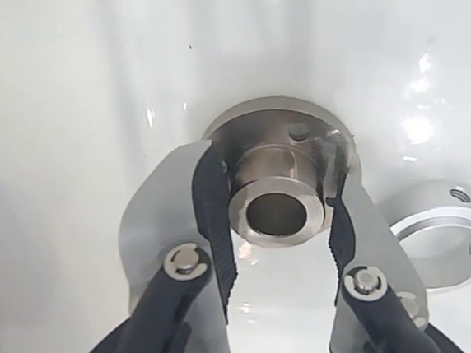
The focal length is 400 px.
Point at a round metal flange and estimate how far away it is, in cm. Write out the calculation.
Pixel: (287, 154)
Opposite edges: (265, 98), (309, 238)
Size in pixels = √((309 − 265)² + (238 − 98)²) = 147 px
Real size ≈ 4.6 cm
Distance = focal length × real size ÷ size in pixels = 400 × 4.6 ÷ 147 = 12.5 cm
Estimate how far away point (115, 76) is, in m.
0.119
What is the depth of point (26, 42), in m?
0.113
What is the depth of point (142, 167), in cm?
14.0
